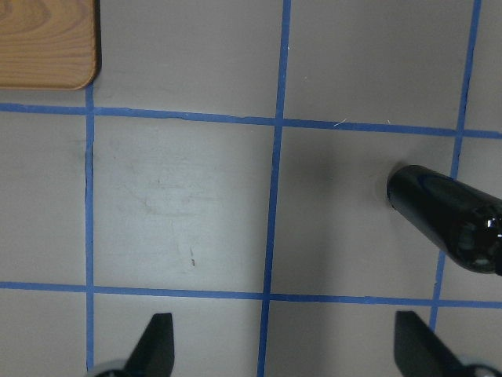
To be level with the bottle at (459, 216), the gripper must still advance 16.9cm.
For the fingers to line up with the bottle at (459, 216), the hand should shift 17.4cm to the right.
